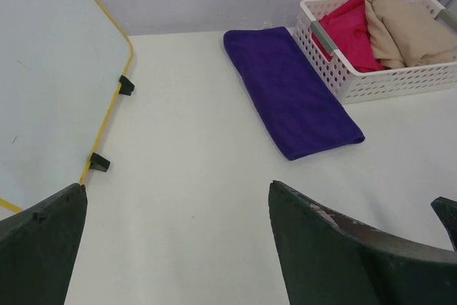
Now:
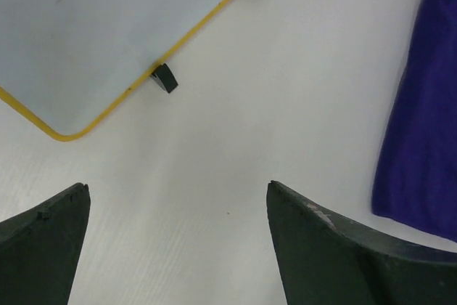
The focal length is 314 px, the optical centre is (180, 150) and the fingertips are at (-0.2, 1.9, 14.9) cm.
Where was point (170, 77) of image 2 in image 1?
[103, 159]
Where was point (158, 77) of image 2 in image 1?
[97, 164]
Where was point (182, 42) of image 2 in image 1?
[99, 138]
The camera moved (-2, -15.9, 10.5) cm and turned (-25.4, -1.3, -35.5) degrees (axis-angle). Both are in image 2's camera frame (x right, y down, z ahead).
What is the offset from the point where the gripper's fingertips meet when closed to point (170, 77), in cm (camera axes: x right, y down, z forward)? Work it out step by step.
Match in image 1: (103, 159)
Lens distortion: small
Corrected for the turn = (103, 159) rotated by (25.4, 1.3, 35.5) degrees = (157, -31)
Parallax in y = -31 - 77 = -108 px
Pixels from centre = -31 - 150 = -181 px
Depth = (focal length × move down - pixels from centre × move ahead) / parallax = (314 × (-15.9) - (-181) × 10.5) / (-108) = (-4992.6 - (-1900.5)) / (-108) = -3092.1 / (-108) = 28.6 cm
Right of the camera = (x - centre x) × depth / focal length = (170 - 180) × 28.6 / 314 = -0.9 cm
Down from the camera = (y - centre y) × depth / focal length = (77 - 150) × 28.6 / 314 = -6.6 cm
Offset = (right, down, depth) - fingertips = (-0.9, -6.6, 28.6) - (-0.2, 1.9, 14.9) = (-0.7, -8.5, 13.7) cm
Would the fingertips close on that exact spot? no
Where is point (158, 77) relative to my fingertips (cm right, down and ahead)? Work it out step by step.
Match in image 1: (97, 164)
Lens distortion: small
Corrected for the turn = (97, 164) rotated by (25.4, 1.3, 35.5) degrees = (149, -30)
Parallax in y = -30 - 77 = -107 px
Pixels from centre = -30 - 150 = -180 px
Depth = (focal length × move down - pixels from centre × move ahead) / parallax = (314 × (-15.9) - (-180) × 10.5) / (-107) = (-4992.6 - (-1890)) / (-107) = -3102.6 / (-107) = 29.0 cm
Right of the camera = (x - centre x) × depth / focal length = (158 - 180) × 29.0 / 314 = -2.0 cm
Down from the camera = (y - centre y) × depth / focal length = (77 - 150) × 29.0 / 314 = -6.7 cm
Offset = (right, down, depth) - fingertips = (-2.0, -6.7, 29.0) - (-0.2, 1.9, 14.9) = (-1.8, -8.6, 14.1) cm
Would the fingertips close on that exact spot? no
